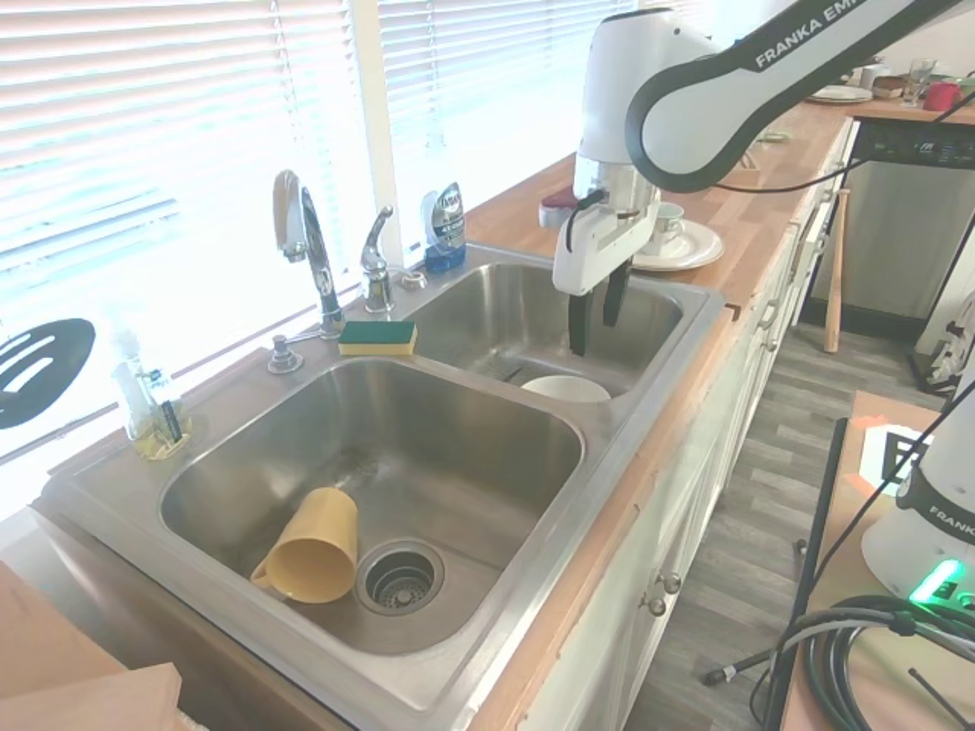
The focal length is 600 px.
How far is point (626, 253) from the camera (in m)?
0.698
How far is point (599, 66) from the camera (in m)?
0.568
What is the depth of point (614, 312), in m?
0.767
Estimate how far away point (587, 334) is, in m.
0.694
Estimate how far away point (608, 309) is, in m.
0.770
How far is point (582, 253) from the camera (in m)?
0.600
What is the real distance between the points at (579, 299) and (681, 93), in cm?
24.8
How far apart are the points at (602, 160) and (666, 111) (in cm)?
13.0
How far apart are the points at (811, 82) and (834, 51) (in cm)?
2.3
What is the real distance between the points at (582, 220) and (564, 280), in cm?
6.3
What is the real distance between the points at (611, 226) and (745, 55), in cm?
21.5
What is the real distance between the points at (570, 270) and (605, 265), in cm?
6.2
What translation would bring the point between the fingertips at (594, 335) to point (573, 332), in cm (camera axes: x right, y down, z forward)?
-3.3, -0.1, -4.6
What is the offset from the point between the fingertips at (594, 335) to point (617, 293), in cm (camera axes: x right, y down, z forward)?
2.9, -5.3, 0.2
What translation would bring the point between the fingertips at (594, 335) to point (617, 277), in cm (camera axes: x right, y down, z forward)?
2.7, -7.1, -0.7
